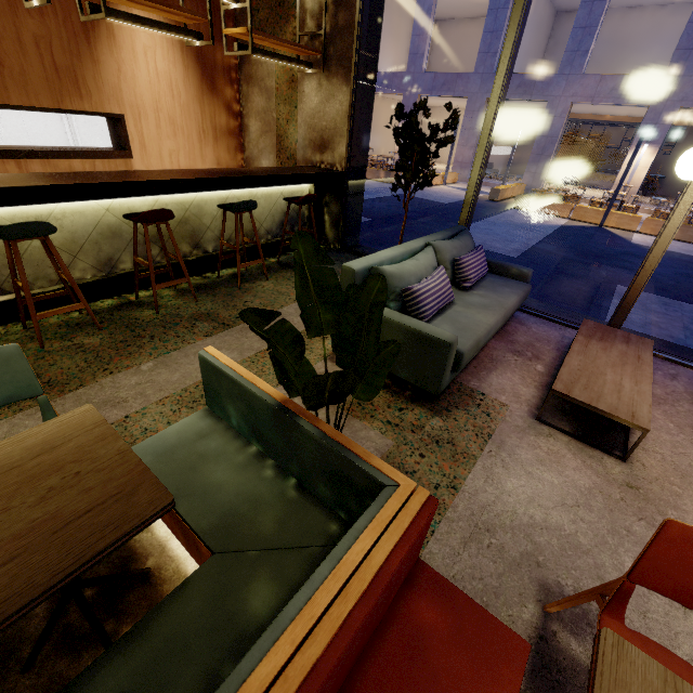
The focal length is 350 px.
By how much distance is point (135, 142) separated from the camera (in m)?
5.07

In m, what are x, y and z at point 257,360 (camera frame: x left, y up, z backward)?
(0.79, -0.12, -3.05)

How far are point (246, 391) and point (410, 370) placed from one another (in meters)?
1.53

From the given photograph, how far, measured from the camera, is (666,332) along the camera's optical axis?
5.23 m

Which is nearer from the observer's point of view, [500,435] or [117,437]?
[117,437]

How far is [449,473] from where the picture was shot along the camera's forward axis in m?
2.21

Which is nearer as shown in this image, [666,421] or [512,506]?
[512,506]

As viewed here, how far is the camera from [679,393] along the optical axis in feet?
10.5

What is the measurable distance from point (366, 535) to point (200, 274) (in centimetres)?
427

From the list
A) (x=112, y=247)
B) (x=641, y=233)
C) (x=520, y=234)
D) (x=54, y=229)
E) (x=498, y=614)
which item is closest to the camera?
(x=498, y=614)

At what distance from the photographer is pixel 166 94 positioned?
513 centimetres

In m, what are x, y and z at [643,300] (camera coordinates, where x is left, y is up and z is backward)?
(-5.41, 0.84, -6.31)

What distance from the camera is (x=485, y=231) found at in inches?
389

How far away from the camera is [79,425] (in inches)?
51.3

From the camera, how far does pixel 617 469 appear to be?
2.36m

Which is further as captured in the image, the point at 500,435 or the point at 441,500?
the point at 500,435

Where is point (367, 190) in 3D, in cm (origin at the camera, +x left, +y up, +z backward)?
(-87, 647, -1432)

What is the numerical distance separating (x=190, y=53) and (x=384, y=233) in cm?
506

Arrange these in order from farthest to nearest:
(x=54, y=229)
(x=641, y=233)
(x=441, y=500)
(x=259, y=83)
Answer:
(x=641, y=233)
(x=259, y=83)
(x=54, y=229)
(x=441, y=500)

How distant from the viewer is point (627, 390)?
8.55 feet

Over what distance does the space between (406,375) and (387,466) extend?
5.24 ft

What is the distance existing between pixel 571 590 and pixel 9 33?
6.95 metres

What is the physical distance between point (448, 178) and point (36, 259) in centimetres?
1911
